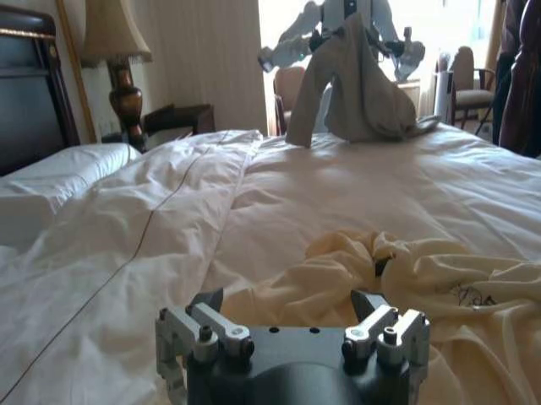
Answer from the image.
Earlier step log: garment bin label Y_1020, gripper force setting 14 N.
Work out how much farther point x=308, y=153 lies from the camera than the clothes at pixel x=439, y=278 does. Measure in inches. 30.9 inches
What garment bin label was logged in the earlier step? The garment bin label logged was Y_1020.
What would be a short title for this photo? Robot gripper above a bed with clothes
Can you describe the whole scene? A gripper is in the foreground over a bed with rumpled white bedding, with a crumpled cream-yellow fabric just beyond it. At the far side of the bed, a robot with two arms holds up a grey-beige garment in front of a bright window. A lamp and a dark headboard are on the left, and chairs and part of a person in dark clothing can be seen on the right.
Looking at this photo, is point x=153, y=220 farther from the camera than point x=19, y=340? yes
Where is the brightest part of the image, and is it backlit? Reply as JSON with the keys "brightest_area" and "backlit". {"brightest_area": "window in the background", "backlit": true}
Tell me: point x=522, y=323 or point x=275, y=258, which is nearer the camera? point x=522, y=323
